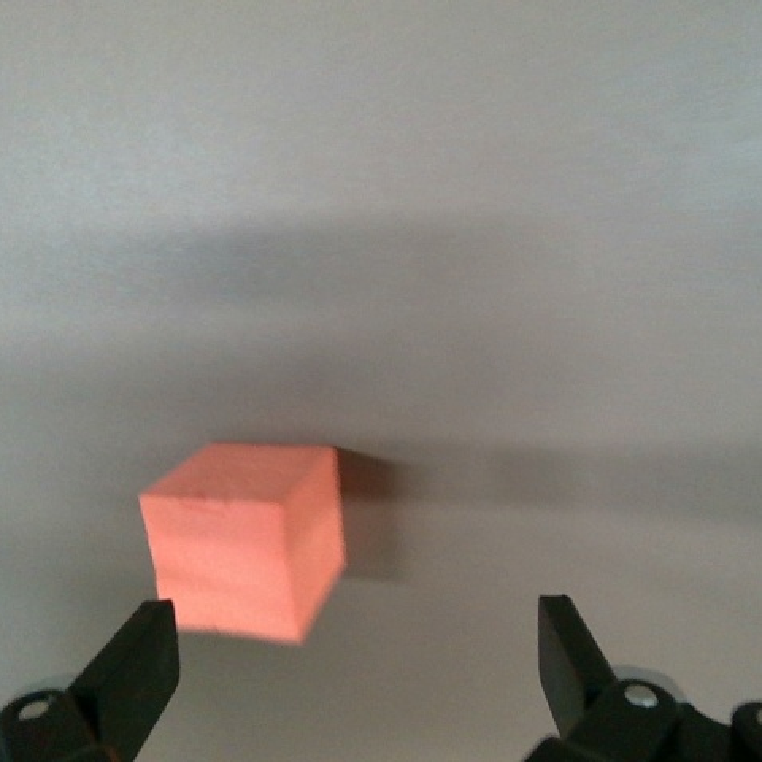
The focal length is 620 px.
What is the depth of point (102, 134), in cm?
25.2
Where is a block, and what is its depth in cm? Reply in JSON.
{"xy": [245, 542], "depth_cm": 21.7}
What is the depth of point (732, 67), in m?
0.198
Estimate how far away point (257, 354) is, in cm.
26.4
